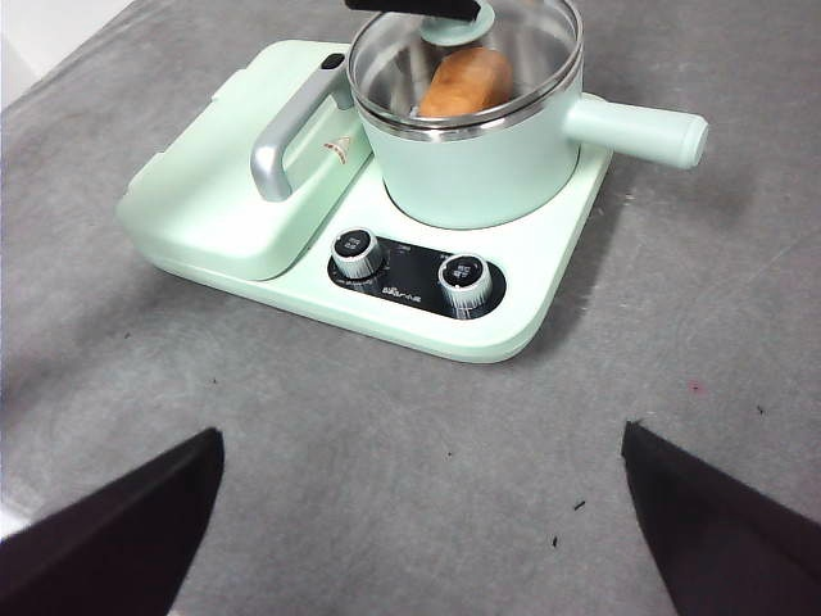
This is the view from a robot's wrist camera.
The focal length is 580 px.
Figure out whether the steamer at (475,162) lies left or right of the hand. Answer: right
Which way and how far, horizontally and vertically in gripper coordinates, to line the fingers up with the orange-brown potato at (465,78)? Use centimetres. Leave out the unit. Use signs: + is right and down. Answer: (2.9, -7.3)
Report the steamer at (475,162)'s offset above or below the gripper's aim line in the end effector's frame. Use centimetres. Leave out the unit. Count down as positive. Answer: -2.5
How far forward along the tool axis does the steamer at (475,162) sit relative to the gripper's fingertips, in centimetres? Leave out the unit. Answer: 26.7
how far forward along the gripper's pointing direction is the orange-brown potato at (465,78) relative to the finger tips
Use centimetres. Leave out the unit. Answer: 30.2
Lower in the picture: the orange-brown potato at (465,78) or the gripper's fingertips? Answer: the gripper's fingertips
